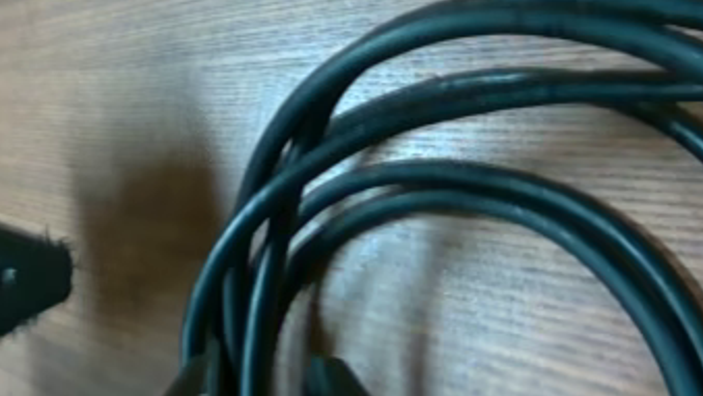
Depth to pixel column 409, row 158, please.

159 mm.

What distance is pixel column 668, row 227 from the camera at?

134 mm.

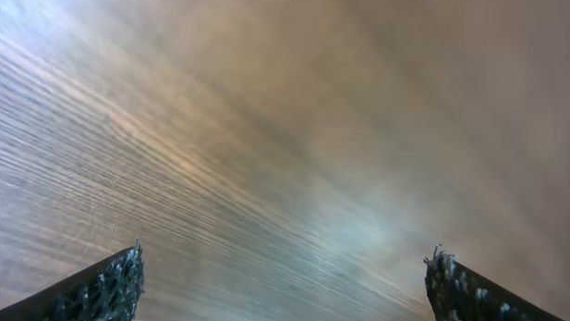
Depth to pixel column 30, row 146, please.

145 mm.

What distance is pixel column 539, row 152 from the camera at?

309 mm.

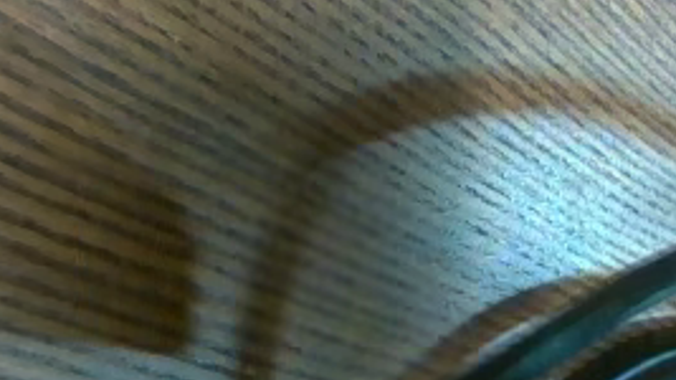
Depth to pixel column 211, row 376, please.

109 mm.

What distance is pixel column 363, row 302 from the camera at?

116 mm.

